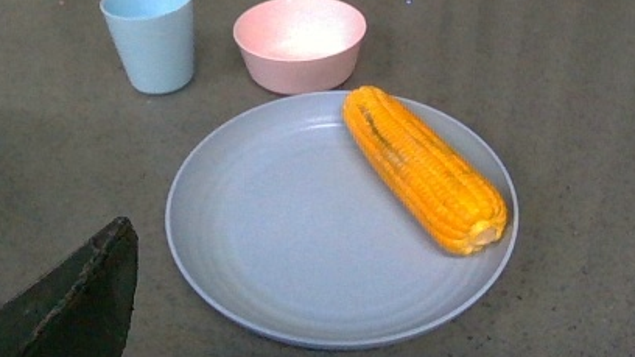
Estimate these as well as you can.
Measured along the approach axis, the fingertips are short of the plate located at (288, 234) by 230 mm.
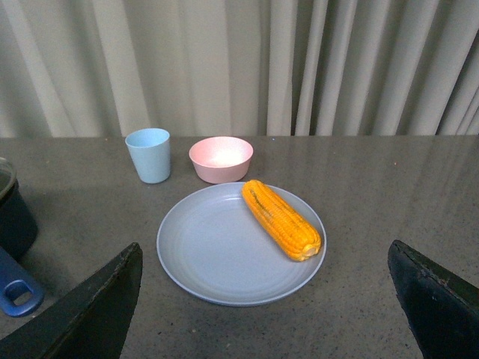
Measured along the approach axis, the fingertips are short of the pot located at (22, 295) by 108 mm.
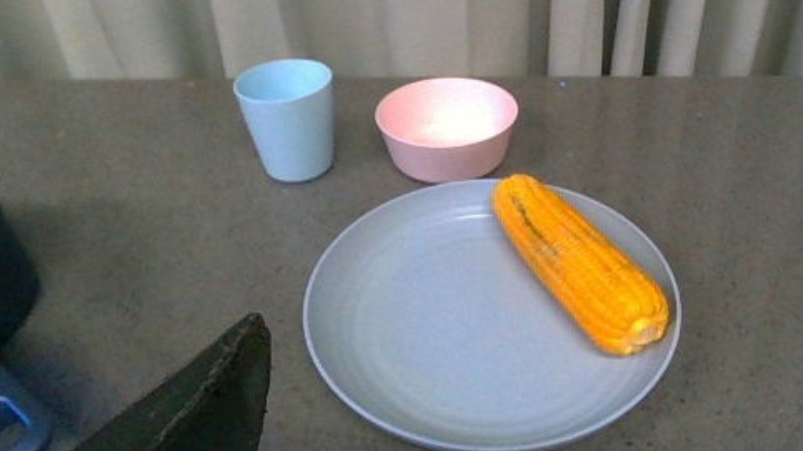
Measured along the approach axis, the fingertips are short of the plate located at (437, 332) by 230 mm.
